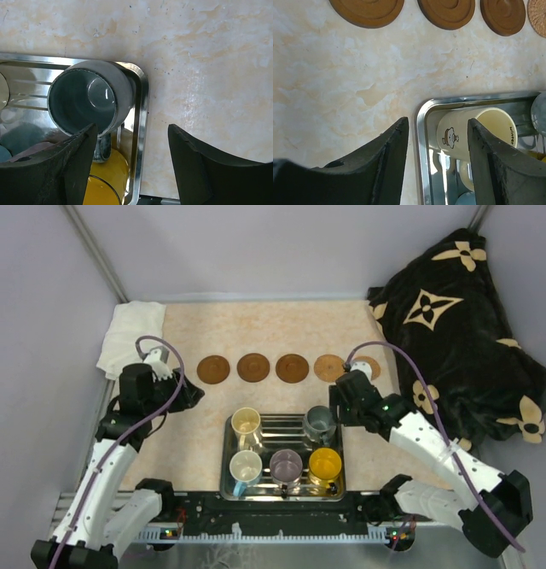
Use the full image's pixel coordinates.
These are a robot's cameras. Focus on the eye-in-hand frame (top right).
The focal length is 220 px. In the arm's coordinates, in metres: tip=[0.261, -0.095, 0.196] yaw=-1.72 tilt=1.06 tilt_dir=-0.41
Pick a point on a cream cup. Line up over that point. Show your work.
Cream cup: at (498, 124)
Where the gripper would land: (387, 124)
Offset right in the picture ≈ 0.145 m
Offset up in the picture ≈ 0.000 m
Picture right, in the arm's axes = (cos(yaw), sin(yaw)) = (cos(-1.72), sin(-1.72)) = (-0.149, -0.989)
Picture up, in the arm's axes = (-sin(yaw), cos(yaw)) = (0.989, -0.149)
Move = offset right × picture right + offset up × picture up = 0.145 × (-0.149, -0.989) + 0.000 × (0.989, -0.149) = (-0.022, -0.143) m
Goal = tip + move = (0.261, -0.095) + (-0.022, -0.143) = (0.239, -0.238) m
Distance to move = √((-0.022)² + (-0.143)²) = 0.145 m
Lined up before moving (within 0.02 m)? 0.145 ≥ 0.02, so no
